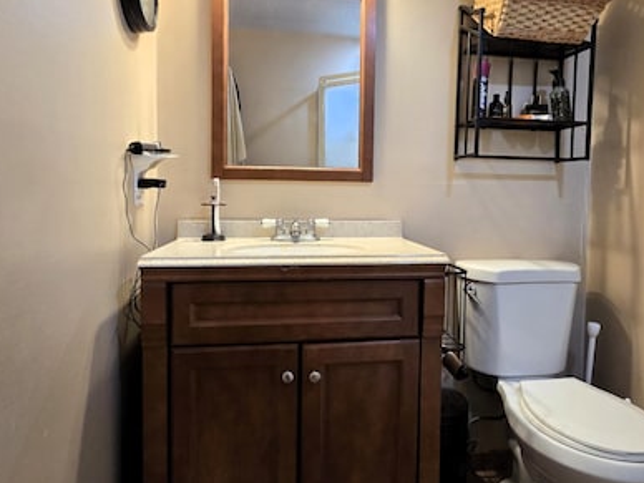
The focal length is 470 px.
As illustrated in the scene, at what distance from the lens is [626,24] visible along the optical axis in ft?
5.18

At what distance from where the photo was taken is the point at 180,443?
4.15 ft

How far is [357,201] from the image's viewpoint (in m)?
1.76

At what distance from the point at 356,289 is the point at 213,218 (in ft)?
2.14

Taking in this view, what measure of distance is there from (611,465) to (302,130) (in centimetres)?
137

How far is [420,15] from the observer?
1.70 m

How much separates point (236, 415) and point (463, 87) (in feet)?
4.56

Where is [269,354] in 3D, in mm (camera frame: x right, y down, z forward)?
(-131, 292, 1270)

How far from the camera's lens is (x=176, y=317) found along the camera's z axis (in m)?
1.24

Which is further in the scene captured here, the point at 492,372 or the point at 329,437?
the point at 492,372

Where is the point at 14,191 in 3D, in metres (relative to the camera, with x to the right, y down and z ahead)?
(-0.48, -0.08, 0.78)

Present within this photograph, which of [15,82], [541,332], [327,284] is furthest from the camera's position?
[541,332]

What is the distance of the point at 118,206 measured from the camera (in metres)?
1.28

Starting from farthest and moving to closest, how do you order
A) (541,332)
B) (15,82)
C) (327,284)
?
(541,332)
(327,284)
(15,82)

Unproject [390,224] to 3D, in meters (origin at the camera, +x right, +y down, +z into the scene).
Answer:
(0.27, -0.07, 1.77)

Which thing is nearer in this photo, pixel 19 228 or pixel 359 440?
pixel 19 228

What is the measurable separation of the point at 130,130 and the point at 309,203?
0.66m

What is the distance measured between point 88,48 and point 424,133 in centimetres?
116

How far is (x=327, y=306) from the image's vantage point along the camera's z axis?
128cm

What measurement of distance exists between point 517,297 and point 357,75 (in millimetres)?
988

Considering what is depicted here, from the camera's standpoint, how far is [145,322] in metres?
1.23

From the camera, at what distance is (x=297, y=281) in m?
1.26

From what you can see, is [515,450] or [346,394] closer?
[346,394]
